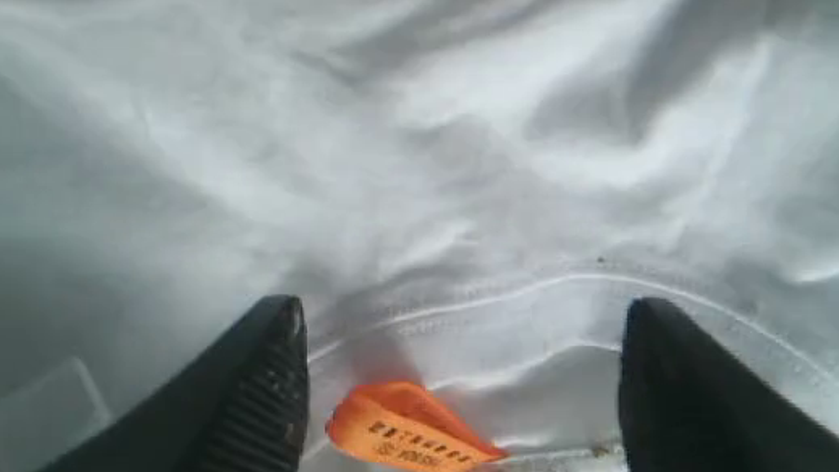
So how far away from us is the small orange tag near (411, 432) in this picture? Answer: About 17.1 centimetres
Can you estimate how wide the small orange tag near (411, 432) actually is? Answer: About 1.9 centimetres
